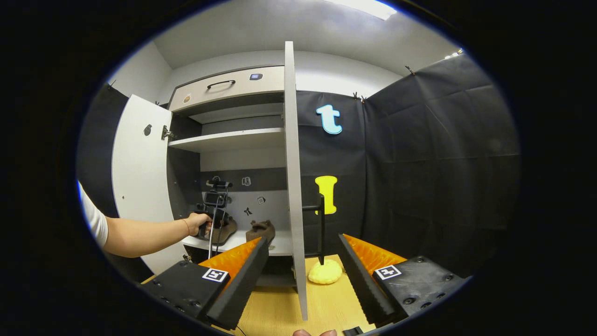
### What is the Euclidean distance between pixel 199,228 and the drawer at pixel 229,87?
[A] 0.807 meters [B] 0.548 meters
[B]

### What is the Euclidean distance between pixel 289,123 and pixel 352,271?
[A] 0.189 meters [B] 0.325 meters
[A]

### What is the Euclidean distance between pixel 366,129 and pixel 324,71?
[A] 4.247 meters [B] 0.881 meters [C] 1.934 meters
[B]

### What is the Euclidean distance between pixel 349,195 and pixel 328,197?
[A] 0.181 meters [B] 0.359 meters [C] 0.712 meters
[A]

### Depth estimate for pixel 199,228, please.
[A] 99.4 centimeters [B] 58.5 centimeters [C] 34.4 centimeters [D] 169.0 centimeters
[C]

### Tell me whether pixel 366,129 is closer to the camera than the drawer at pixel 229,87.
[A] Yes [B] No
[B]

